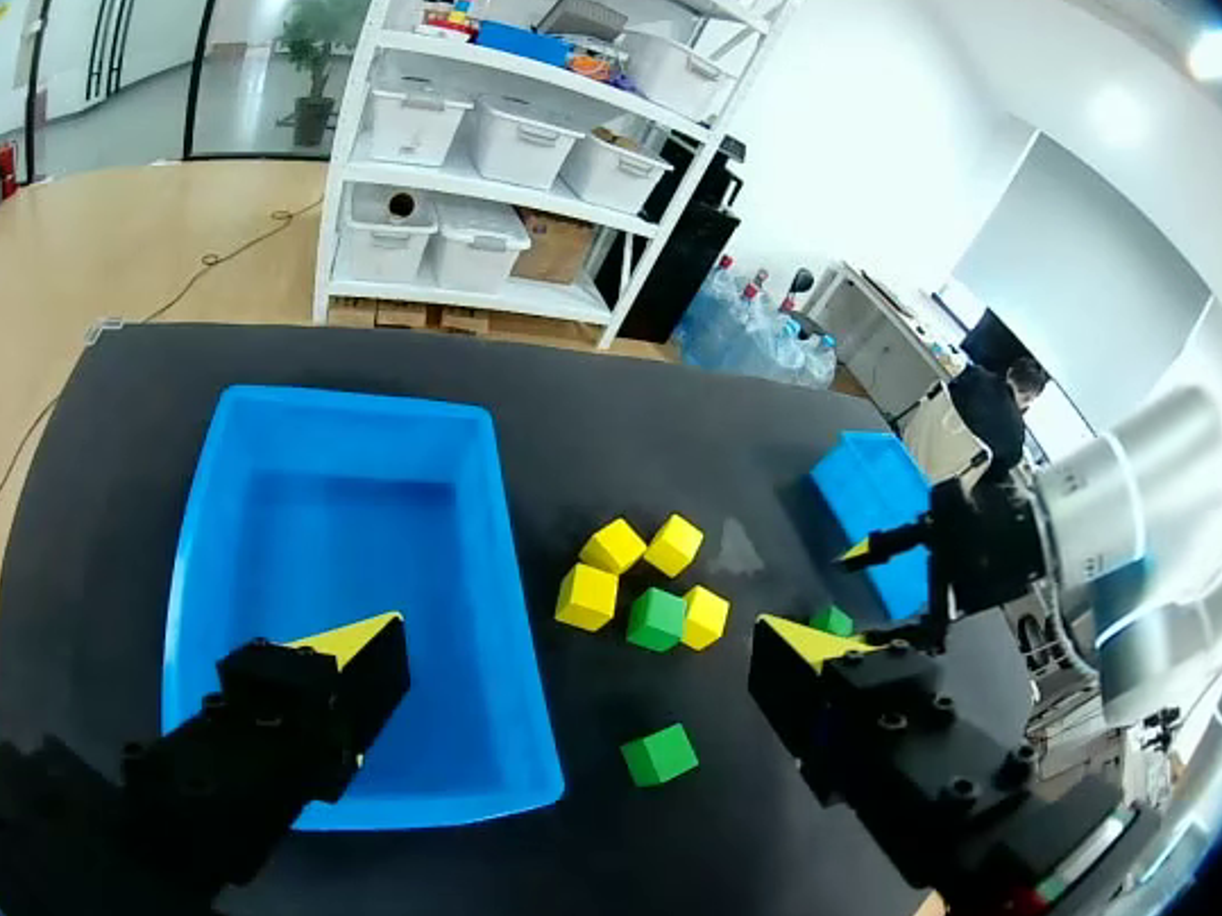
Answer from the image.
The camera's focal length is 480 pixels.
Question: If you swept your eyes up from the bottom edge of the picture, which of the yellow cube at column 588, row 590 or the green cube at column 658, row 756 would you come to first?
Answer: the green cube

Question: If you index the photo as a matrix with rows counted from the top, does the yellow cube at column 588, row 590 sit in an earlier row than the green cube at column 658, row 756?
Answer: yes

